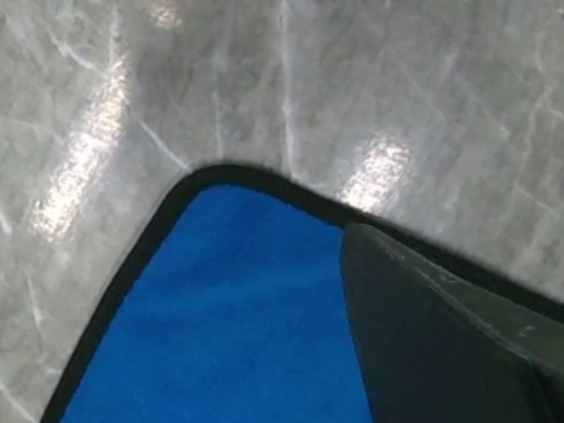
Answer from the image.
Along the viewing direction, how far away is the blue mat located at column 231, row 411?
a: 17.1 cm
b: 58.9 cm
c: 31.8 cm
c

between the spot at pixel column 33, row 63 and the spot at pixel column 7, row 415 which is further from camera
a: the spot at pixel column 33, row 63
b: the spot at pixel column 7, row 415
b

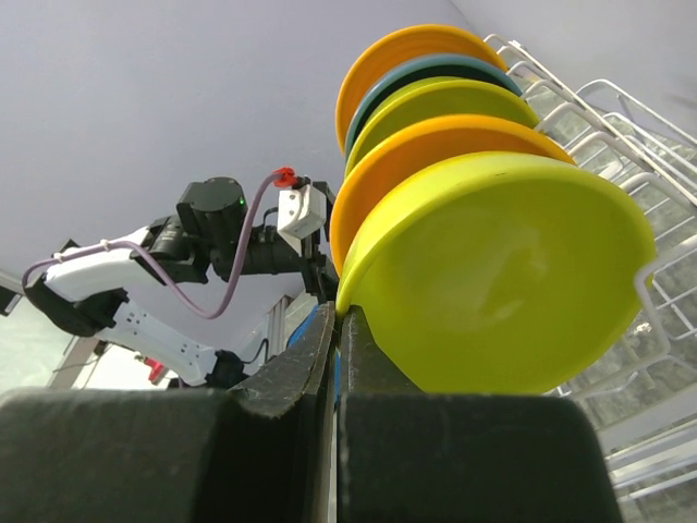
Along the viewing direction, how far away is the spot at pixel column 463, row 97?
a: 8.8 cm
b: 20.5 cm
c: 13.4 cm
b

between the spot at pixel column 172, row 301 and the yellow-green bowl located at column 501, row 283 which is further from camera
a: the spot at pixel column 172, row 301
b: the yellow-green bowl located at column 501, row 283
a

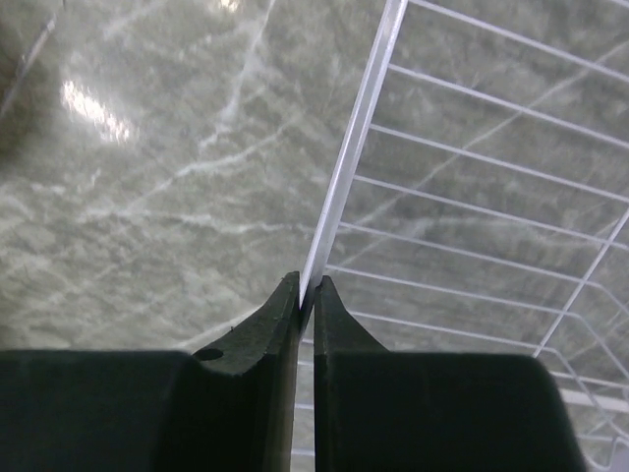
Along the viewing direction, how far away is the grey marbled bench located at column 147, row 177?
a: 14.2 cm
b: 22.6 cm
b

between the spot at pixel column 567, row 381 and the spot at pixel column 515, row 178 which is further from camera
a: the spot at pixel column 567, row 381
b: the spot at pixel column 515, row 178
a

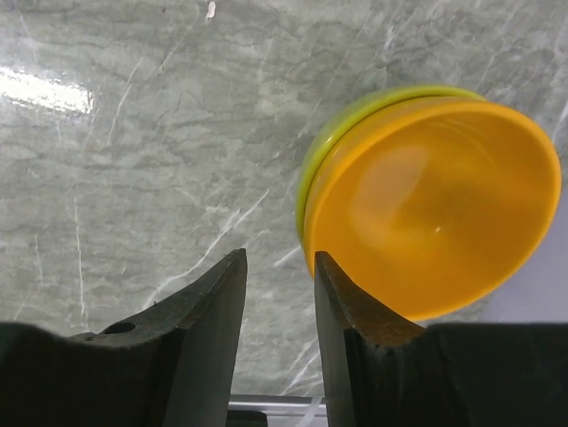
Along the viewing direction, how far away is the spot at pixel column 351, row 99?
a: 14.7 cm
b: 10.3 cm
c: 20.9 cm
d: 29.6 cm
c

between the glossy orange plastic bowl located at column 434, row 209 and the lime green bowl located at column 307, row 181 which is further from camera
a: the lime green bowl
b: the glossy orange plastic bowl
b

